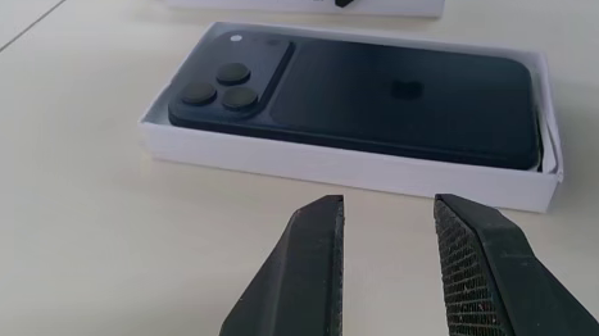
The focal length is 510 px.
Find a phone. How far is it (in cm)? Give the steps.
Position in the image: (389, 100)
Edges: (184, 76), (536, 116)
Apparent span = √((536 - 184)² + (116 - 76)²) = 354 px
True span ≈ 15.2 cm
Distance = focal length × true span / apparent span = 510 × 15.2 / 354 = 21.9 cm
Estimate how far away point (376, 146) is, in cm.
19.4
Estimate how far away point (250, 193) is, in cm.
21.4
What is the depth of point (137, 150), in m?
0.234
